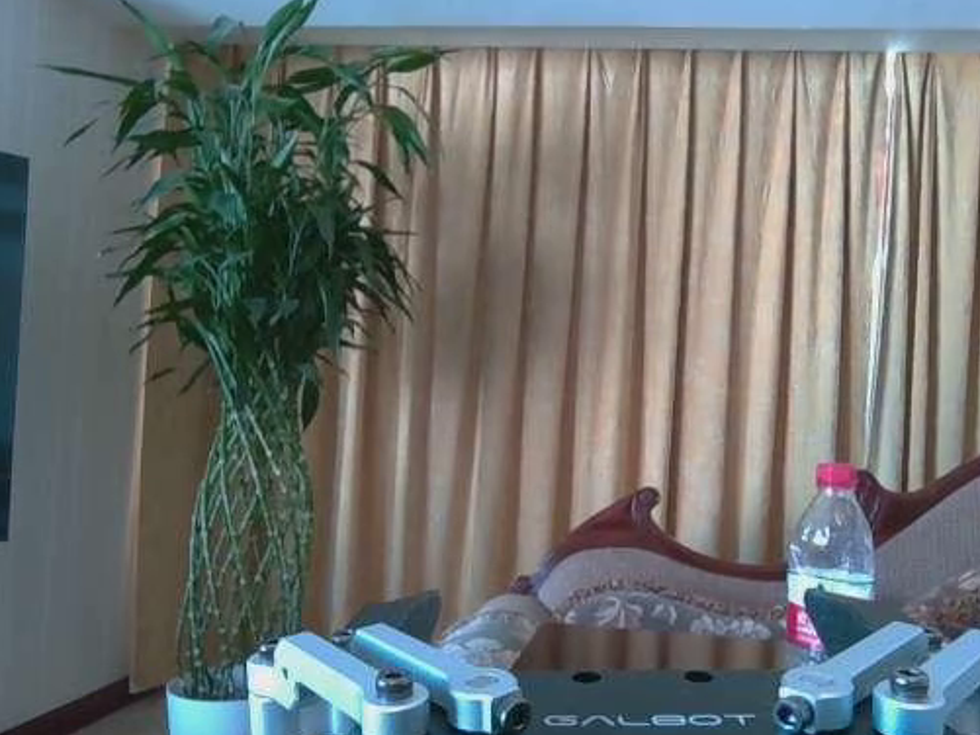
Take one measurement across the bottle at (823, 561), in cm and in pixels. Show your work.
Actual size ≈ 6.3 cm
Endpoints: (789, 561), (873, 561)
Size in the image = 873 - 789 = 84 px
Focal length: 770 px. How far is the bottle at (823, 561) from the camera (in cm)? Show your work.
Distance from the camera = focal length × actual size / size in the image = 770 × 6.3 / 84 = 57.8 cm
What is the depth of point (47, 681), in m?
2.311
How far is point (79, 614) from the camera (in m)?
2.424
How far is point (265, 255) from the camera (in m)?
1.864
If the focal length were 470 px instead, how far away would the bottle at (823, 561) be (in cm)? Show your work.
Distance from the camera = focal length × actual size / size in the image = 470 × 6.3 / 84 = 35.2 cm
